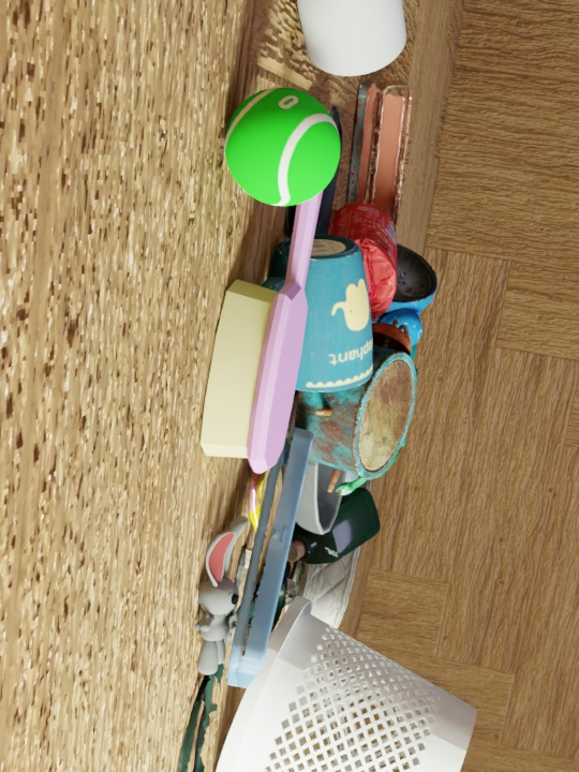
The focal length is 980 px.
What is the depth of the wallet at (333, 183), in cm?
81.0
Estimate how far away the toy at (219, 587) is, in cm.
69.9
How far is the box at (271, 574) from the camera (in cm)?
75.9
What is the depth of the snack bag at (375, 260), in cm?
91.1
